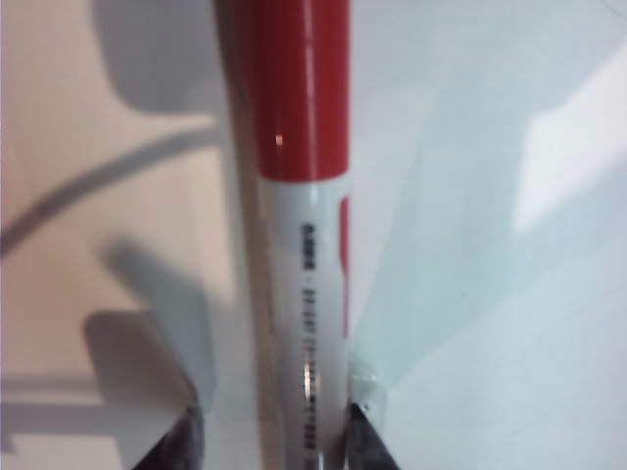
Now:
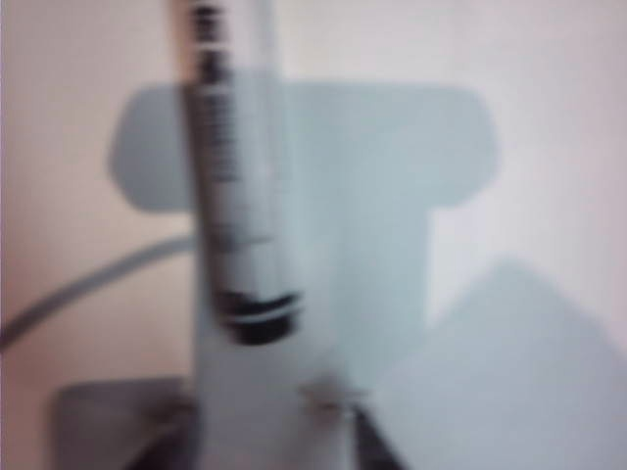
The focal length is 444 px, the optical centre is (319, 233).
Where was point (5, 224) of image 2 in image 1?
out of view
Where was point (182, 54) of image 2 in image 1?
out of view
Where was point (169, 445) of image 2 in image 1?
on the gripper
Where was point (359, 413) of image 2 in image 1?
on the gripper
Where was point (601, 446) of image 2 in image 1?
out of view
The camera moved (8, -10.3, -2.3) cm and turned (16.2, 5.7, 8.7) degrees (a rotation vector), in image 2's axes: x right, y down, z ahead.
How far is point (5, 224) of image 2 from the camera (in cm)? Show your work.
Match in image 1: out of view, so can't triangulate
Depth ≈ 9.1 cm
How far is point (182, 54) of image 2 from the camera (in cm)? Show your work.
Match in image 1: out of view, so can't triangulate
Depth ≈ 8.9 cm
